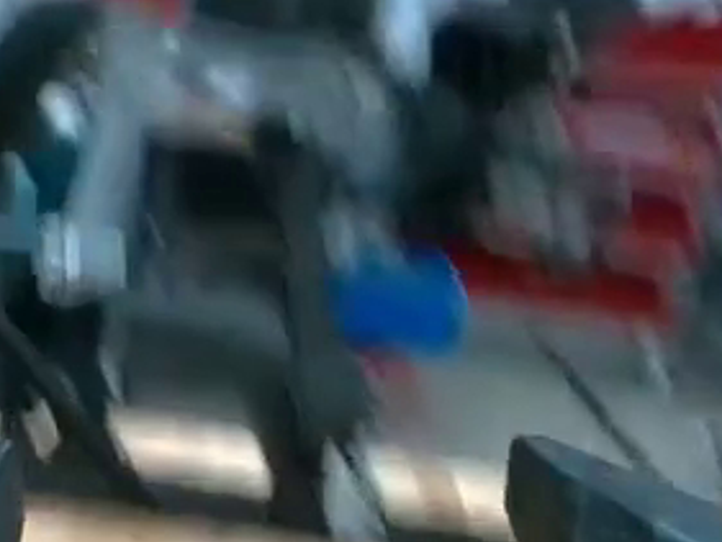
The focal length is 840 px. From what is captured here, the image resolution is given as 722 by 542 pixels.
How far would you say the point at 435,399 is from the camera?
3218mm

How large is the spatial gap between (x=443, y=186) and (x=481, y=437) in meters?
2.646

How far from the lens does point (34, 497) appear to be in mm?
702

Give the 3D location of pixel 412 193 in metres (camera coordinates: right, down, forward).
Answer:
(0.022, -0.036, 0.414)

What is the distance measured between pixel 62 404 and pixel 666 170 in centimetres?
328.0

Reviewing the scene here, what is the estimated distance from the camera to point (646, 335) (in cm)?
383.3

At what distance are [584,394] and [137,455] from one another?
2.992m

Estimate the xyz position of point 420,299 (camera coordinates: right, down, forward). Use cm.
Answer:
(18.0, 9.7, 284.4)

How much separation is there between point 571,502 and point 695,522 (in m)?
0.012

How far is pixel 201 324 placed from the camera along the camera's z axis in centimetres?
290.8

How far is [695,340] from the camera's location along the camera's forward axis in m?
3.852

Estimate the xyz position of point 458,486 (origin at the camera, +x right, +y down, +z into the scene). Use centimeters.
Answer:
(9.9, 22.9, 90.4)

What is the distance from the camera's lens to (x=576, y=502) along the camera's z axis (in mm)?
93

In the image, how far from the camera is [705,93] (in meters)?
3.520

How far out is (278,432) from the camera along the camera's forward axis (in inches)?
28.19

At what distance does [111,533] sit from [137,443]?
15.3cm

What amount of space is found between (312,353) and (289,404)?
1.89 inches

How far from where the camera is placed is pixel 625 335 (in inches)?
151.11
